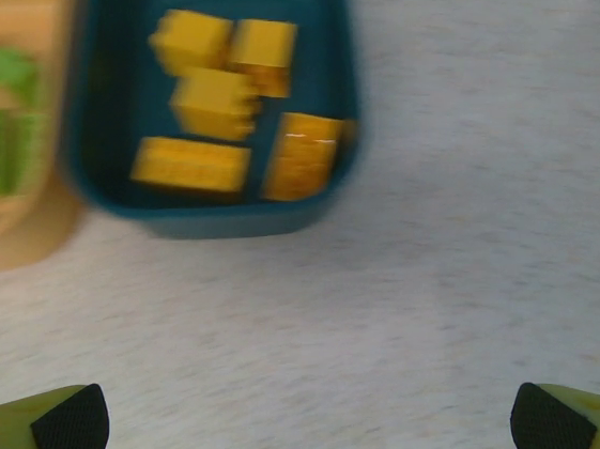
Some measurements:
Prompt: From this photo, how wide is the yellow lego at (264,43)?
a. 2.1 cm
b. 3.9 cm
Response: b

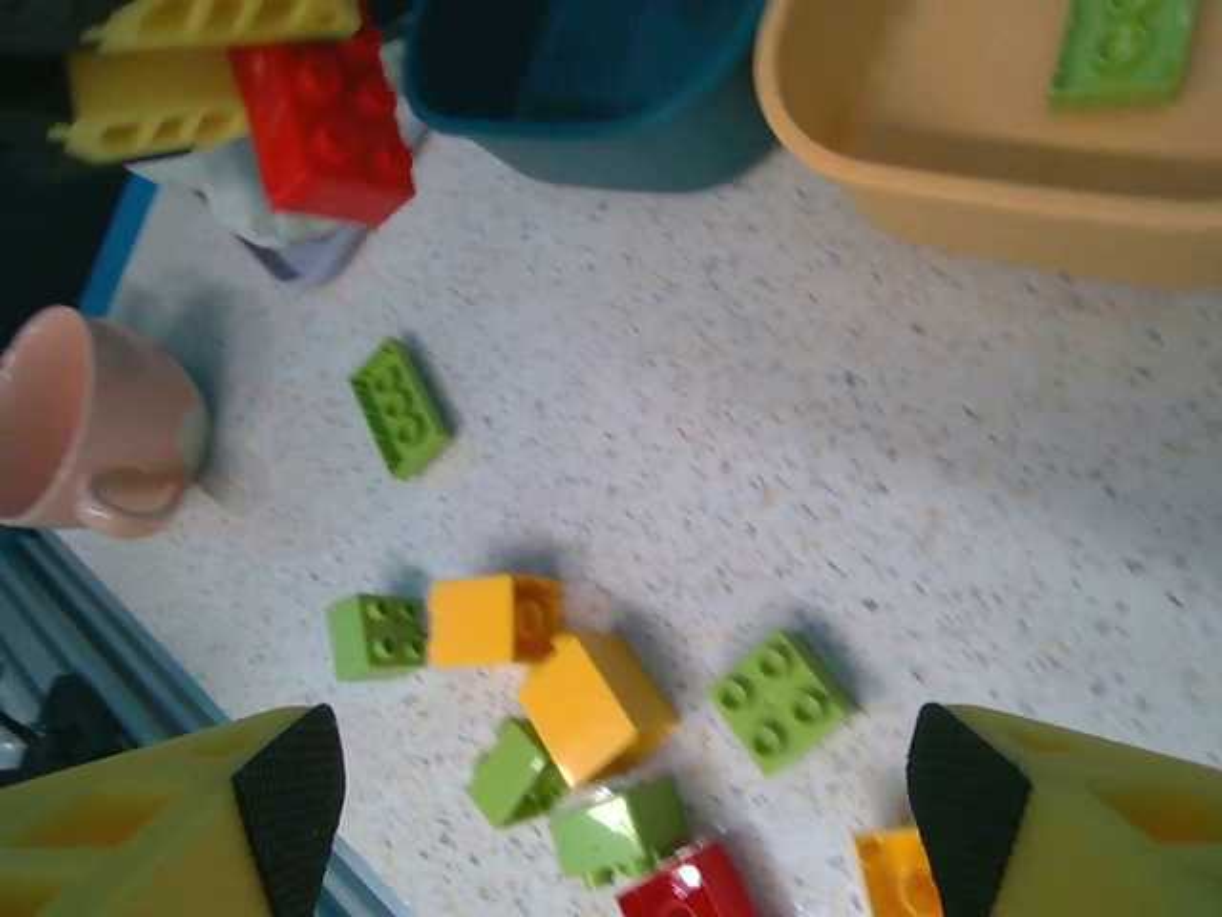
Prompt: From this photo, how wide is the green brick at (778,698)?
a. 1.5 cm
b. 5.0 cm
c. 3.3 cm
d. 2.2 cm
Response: c

